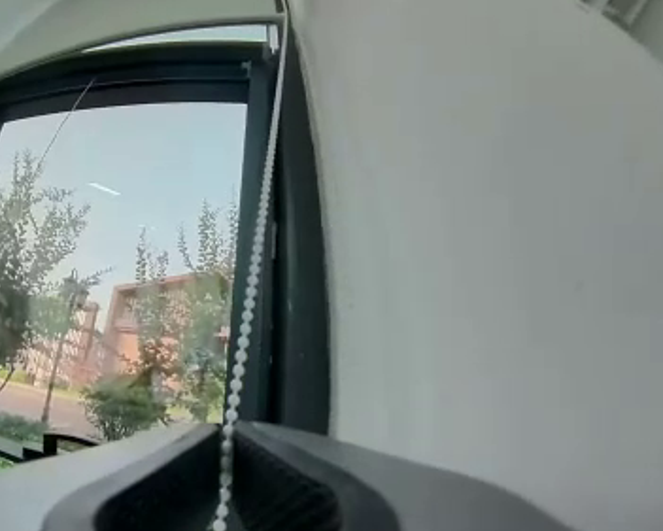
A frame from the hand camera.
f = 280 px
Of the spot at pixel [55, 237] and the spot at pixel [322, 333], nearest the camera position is the spot at pixel [322, 333].
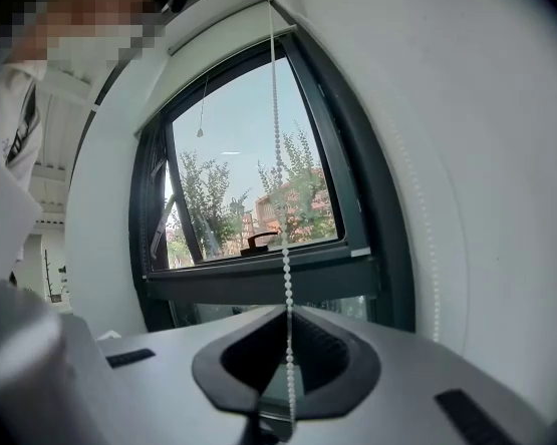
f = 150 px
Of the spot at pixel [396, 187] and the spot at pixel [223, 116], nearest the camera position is the spot at pixel [396, 187].
